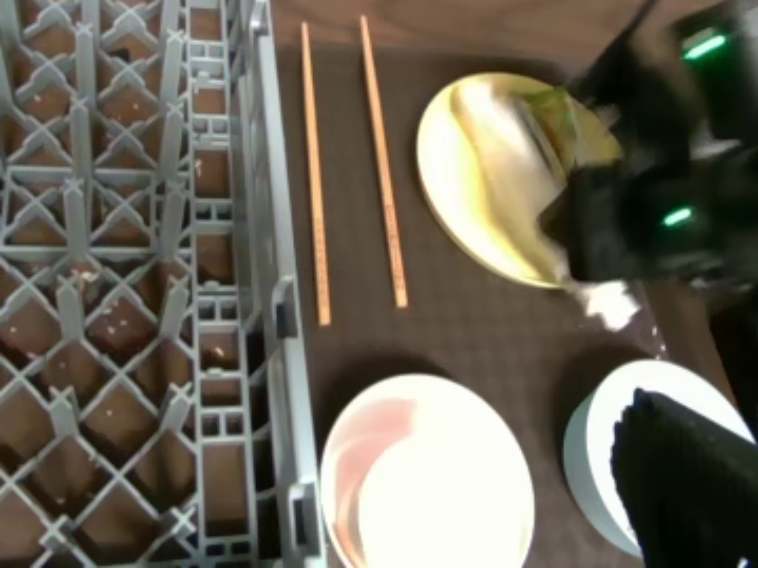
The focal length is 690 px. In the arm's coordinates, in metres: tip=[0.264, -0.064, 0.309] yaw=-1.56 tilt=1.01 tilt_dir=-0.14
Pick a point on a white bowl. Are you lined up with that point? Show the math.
White bowl: at (425, 480)
Going straight down, the gripper lands at: (143, 551)
Gap right in the image ≈ 0.158 m
Gap up in the image ≈ 0.041 m
Image right, in the arm's axes = (cos(yaw), sin(yaw)) = (cos(-1.56), sin(-1.56)) = (0.011, -1.000)
Image up, in the arm's axes = (-sin(yaw), cos(yaw)) = (1.000, 0.011)
Move = gap right × image right + gap up × image up = 0.158 × (0.011, -1.000) + 0.041 × (1.000, 0.011) = (0.043, -0.158) m
Target = tip + move = (0.264, -0.064) + (0.043, -0.158) = (0.307, -0.222) m
Length of the move = √(0.043² + (-0.158)²) = 0.164 m
Lined up (within 0.02 m)? 0.164 ≥ 0.02, so no
